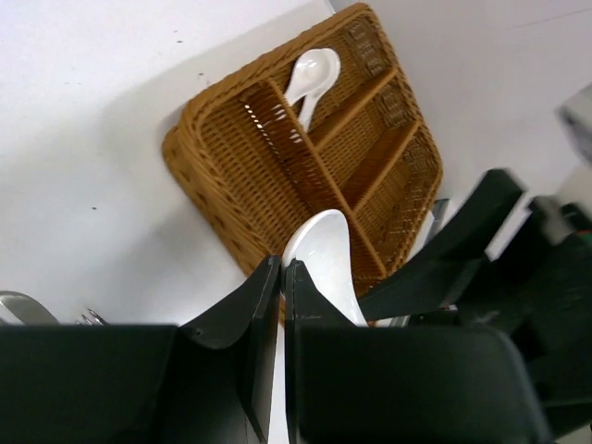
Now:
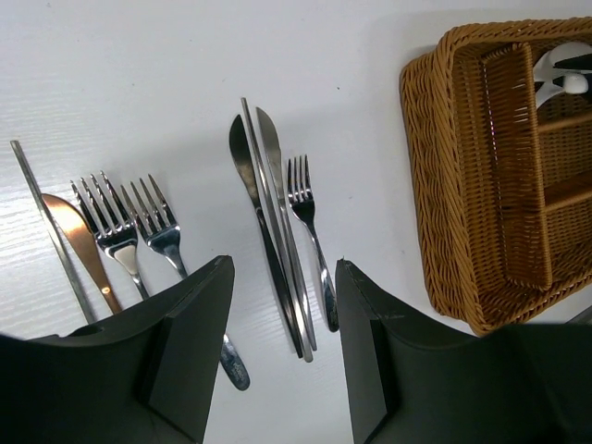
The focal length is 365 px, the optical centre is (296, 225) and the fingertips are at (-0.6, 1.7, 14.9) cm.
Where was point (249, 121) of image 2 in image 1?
out of view
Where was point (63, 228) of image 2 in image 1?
out of view
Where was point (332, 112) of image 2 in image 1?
[100, 237]
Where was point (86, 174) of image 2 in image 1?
out of view
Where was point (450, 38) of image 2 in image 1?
[189, 115]
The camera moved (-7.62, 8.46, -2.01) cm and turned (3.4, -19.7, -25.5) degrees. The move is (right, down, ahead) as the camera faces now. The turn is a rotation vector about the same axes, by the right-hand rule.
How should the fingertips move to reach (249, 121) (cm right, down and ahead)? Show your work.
Match in image 1: out of view, so can't triangulate
Estimated depth: about 29.0 cm
Right of the camera = (x - centre x) * depth / focal length = (249 - 296) * 29.0 / 365 = -3.7 cm
Down from the camera = (y - centre y) * depth / focal length = (121 - 225) * 29.0 / 365 = -8.3 cm
From the fingertips = (right, down, depth) - fingertips = (-3.7, -8.3, 29.0) - (-0.6, 1.7, 14.9) = (-3.1, -10.0, 14.1) cm
Between the fingers? no
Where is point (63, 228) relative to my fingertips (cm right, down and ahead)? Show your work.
Match in image 1: out of view, so can't triangulate
Estimated depth: about 23.8 cm
Right of the camera: about -15.4 cm
Down from the camera: about 0.2 cm
From the fingertips = (right, down, depth) - fingertips = (-15.4, 0.2, 23.8) - (-0.6, 1.7, 14.9) = (-14.8, -1.5, 8.9) cm
Between the fingers? no
